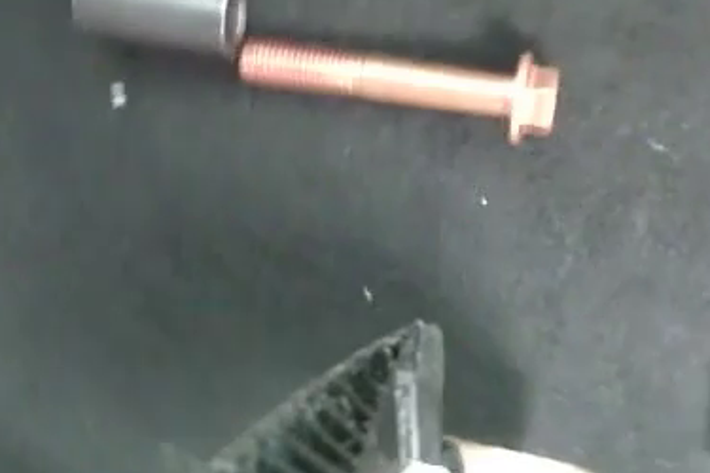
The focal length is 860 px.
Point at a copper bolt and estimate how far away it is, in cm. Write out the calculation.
Pixel: (277, 65)
Edges: (253, 84), (555, 100)
Span in the image = √((555 − 253)² + (100 − 84)²) = 302 px
Actual span ≈ 7.6 cm
Distance from the camera = focal length × actual span / span in the image = 860 × 7.6 / 302 = 21.6 cm
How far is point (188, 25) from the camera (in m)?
0.197
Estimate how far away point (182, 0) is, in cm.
19.4
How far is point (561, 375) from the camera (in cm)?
23.8
